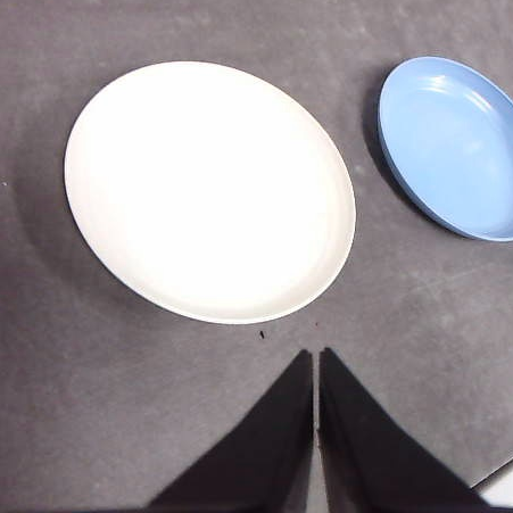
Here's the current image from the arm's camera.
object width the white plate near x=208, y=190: 20.1 centimeters
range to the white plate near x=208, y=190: 37.1 centimeters
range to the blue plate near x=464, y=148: 51.8 centimeters
